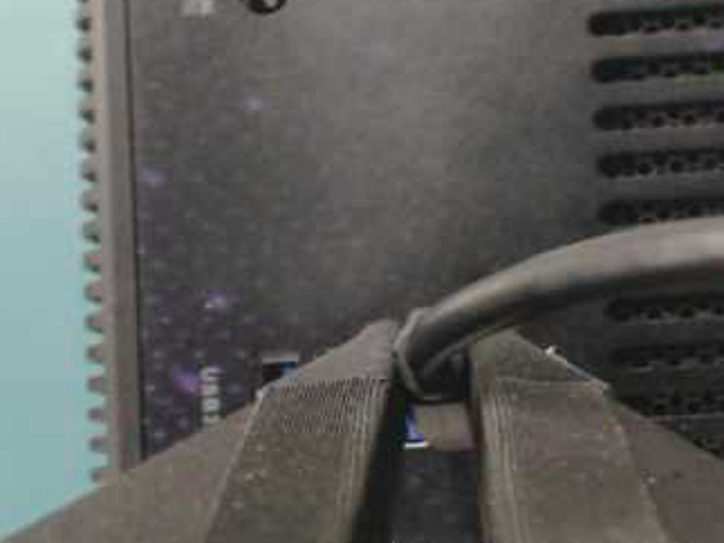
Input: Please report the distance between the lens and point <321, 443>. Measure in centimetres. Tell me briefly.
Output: Close to 11.7 cm.
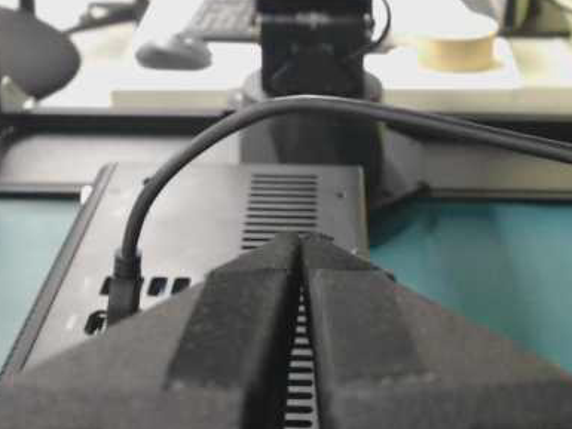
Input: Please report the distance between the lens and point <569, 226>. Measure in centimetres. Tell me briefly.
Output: Close to 58.7 cm.
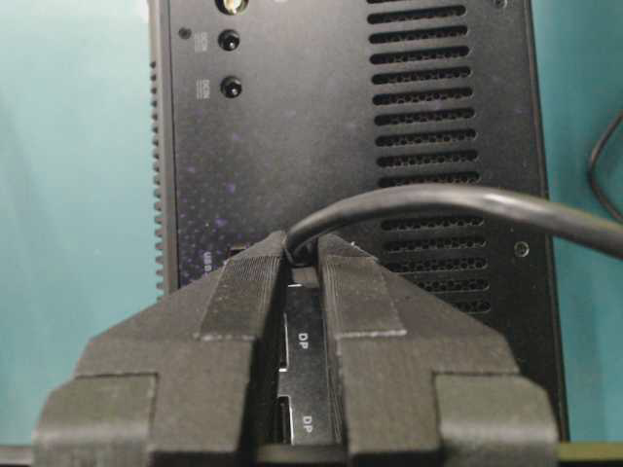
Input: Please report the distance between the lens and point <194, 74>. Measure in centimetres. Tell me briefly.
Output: Close to 18.6 cm.
